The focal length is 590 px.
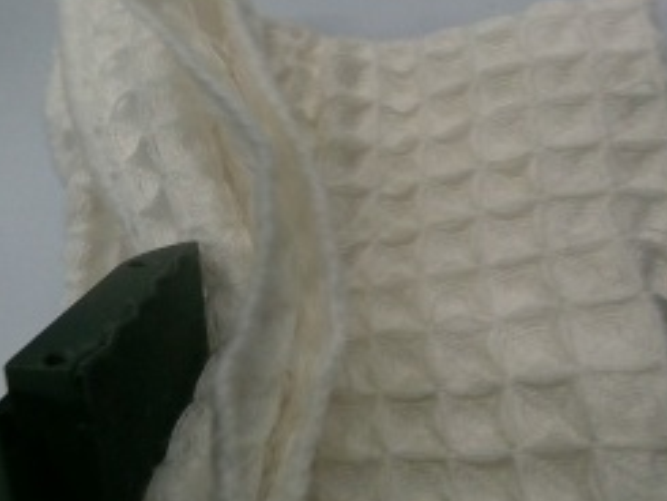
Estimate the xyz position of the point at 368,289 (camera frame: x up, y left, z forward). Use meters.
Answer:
(-0.007, -0.007, 0.113)

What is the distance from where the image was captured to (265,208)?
0.115 m

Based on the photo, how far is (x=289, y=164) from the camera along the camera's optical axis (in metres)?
0.123

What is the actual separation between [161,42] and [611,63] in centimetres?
10.2

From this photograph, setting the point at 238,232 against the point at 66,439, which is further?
the point at 238,232

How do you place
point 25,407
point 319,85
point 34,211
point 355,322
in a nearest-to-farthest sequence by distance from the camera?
point 25,407 < point 355,322 < point 319,85 < point 34,211

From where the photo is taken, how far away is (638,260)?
0.300 ft

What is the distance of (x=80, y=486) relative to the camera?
7.2cm

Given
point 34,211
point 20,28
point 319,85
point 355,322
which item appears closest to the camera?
point 355,322

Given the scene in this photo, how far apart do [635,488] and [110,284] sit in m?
0.081

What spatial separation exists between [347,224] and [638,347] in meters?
0.062

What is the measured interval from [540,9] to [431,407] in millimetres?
98

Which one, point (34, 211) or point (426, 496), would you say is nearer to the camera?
point (426, 496)

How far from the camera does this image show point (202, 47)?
5.78 inches

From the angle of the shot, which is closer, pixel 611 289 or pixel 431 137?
pixel 611 289

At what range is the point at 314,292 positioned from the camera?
112 mm

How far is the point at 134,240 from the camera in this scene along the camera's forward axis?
12.7 cm

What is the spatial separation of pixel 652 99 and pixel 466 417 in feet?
0.226

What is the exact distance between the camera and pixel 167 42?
14.1cm

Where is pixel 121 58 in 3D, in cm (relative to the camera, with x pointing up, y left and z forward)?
(4.8, 5.2, 15.2)

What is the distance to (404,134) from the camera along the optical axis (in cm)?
13.5

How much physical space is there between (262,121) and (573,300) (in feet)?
0.242

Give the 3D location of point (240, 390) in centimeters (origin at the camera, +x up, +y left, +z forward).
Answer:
(-2.3, 1.5, 9.8)
